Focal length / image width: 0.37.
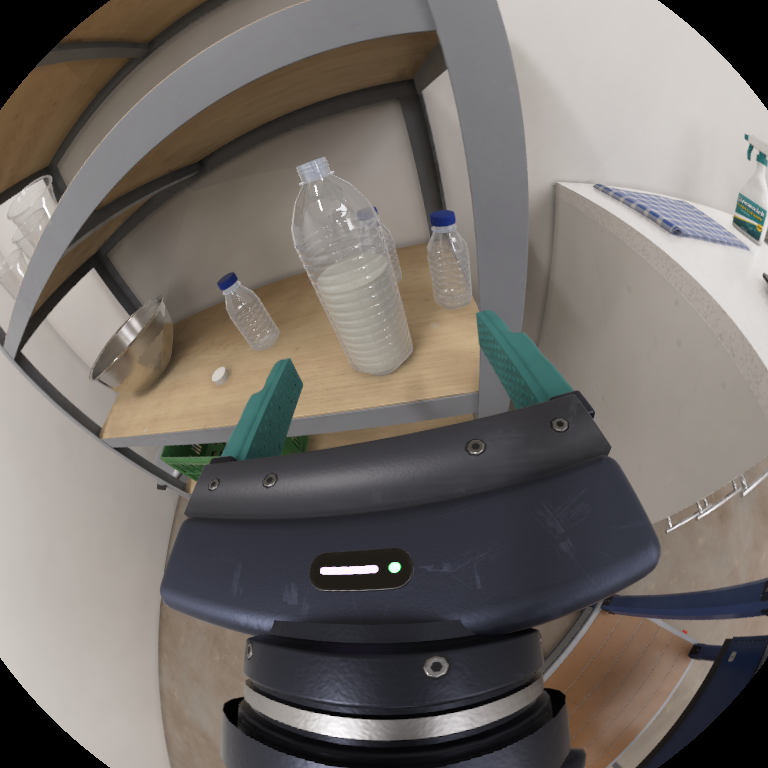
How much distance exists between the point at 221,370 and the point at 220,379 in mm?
18

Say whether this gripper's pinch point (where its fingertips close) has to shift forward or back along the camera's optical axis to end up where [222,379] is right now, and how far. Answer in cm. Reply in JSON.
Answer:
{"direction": "forward", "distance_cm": 25.8}

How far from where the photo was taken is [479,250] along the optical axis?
167 millimetres

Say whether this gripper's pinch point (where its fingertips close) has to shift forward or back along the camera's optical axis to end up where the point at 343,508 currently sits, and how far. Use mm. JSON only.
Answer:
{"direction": "back", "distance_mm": 97}

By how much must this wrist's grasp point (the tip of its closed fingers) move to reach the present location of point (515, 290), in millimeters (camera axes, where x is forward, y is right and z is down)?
(38, 99, -52)

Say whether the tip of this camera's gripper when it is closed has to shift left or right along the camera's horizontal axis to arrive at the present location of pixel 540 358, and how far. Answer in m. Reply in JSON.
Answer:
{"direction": "right", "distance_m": 0.059}

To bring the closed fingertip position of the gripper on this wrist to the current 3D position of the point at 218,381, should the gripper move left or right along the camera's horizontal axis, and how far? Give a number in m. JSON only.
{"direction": "left", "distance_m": 0.269}

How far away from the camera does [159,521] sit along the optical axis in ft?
3.46

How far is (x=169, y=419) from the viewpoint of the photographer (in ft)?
1.31

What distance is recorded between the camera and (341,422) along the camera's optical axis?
336 mm

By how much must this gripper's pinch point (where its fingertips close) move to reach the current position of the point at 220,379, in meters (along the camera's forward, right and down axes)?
(0.256, -0.264, 0.011)

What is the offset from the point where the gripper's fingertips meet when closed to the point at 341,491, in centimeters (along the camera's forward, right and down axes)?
(-9.3, -0.9, 4.2)

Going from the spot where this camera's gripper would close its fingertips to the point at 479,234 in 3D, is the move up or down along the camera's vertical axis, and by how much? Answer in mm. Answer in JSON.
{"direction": "up", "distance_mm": 77}

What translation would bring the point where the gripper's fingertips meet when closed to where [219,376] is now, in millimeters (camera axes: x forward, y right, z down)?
(257, -267, 6)

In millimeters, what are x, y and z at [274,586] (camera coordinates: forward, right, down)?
(42, -21, 38)

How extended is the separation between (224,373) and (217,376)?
0.01 metres

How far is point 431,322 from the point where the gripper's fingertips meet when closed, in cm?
24.3

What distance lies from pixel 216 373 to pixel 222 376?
21 mm

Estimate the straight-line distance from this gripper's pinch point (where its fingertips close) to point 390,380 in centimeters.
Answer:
18.0

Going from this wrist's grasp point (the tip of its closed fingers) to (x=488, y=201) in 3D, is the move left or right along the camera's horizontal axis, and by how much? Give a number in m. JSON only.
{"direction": "right", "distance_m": 0.063}
